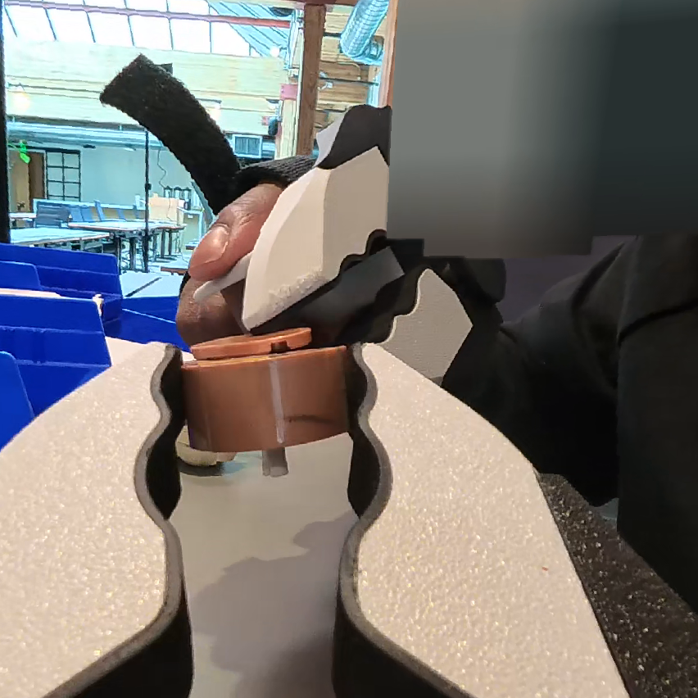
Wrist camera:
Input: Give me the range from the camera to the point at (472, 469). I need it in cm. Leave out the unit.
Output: 9.5
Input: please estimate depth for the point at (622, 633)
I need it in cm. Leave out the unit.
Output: 7.2
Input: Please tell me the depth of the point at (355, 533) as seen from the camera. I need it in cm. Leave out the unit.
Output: 8.3
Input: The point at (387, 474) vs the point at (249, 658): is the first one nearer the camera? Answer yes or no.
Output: Yes
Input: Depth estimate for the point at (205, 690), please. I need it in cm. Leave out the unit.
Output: 23.5
